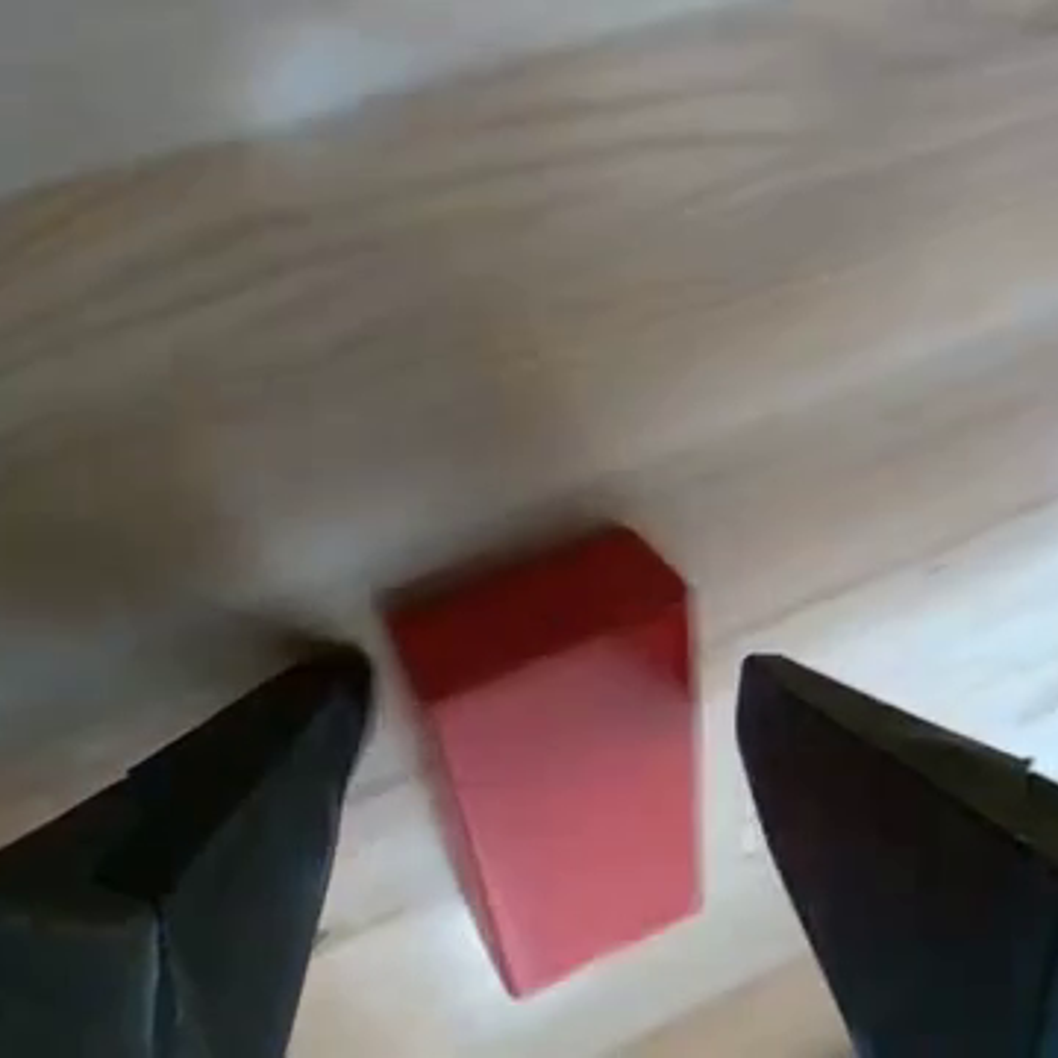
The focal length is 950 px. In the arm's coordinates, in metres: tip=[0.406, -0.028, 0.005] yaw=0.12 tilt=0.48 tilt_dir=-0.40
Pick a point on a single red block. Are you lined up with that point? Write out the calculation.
Single red block: pixel (556, 747)
Where the gripper would land: (557, 696)
Error right in the image ~ -0.002 m
Error up in the image ~ -0.003 m
Image right, in the arm's axes = (cos(yaw), sin(yaw)) = (cos(0.12), sin(0.12)) = (0.993, 0.120)
Image up, in the arm's axes = (-sin(yaw), cos(yaw)) = (-0.120, 0.993)
Move = error right * image right + error up * image up = -0.002 * (0.993, 0.120) + (-0.003) * (-0.120, 0.993) = (-0.002, -0.003) m
Goal = tip + move = (0.406, -0.028) + (-0.002, -0.003) = (0.404, -0.031) m
Length of the move = sqrt((-0.002)**2 + (-0.003)**2) = 0.004 m
Lined up (within 0.02 m)? 0.004 < 0.02, so yes
